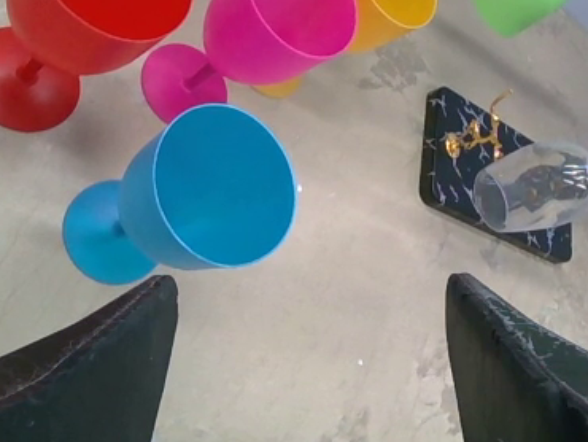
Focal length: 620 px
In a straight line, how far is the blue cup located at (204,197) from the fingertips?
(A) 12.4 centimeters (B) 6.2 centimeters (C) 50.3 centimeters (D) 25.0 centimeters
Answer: (D) 25.0 centimeters
